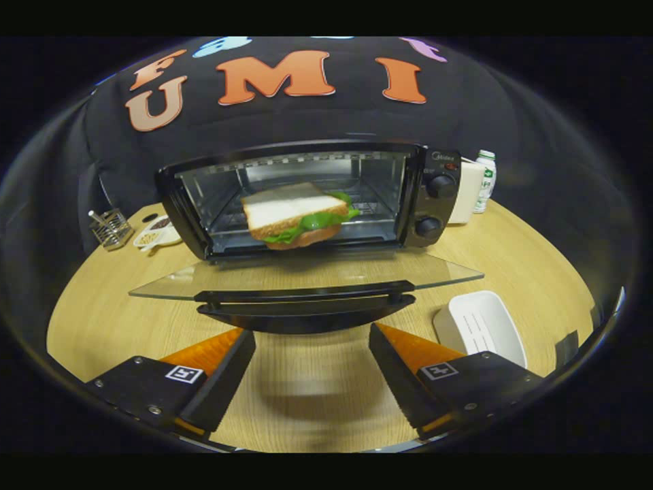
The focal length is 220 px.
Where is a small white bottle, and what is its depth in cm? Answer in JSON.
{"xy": [485, 155], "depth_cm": 32.4}
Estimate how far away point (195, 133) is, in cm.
64.0
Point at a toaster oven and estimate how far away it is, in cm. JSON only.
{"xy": [397, 177], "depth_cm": 25.0}
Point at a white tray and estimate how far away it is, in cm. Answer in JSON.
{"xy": [473, 322], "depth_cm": 20.9}
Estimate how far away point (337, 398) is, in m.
0.169
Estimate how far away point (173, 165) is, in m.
0.203
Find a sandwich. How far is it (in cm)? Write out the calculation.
Pixel: (297, 215)
Edge pixels: (249, 228), (350, 200)
Apparent size = sqrt((350 - 249)^2 + (228 - 200)^2) = 105 px
Physical size ≈ 12.2 cm
Distance from the camera = focal length * physical size / apparent size = 220 * 12.2 / 105 = 25.6 cm
